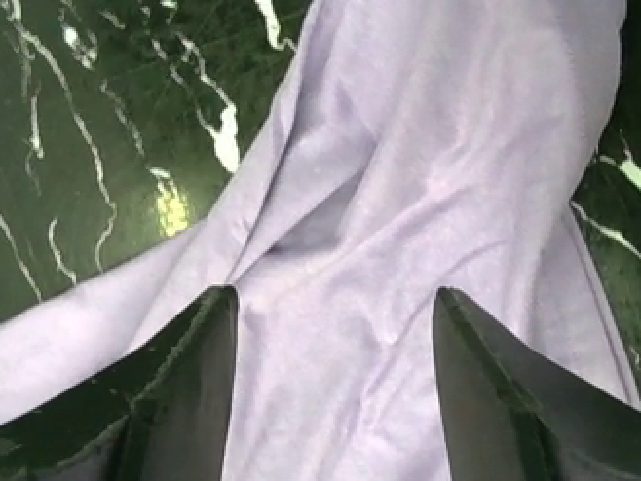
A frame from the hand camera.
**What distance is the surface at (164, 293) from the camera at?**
33.8cm.

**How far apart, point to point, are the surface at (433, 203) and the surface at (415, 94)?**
Roughly 4.1cm.

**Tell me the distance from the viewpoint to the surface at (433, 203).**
Around 27.8cm.

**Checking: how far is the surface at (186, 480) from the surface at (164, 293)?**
It's about 23.8cm.

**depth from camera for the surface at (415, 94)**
26.2cm from the camera.

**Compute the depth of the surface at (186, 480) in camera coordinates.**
Its depth is about 10.6cm.

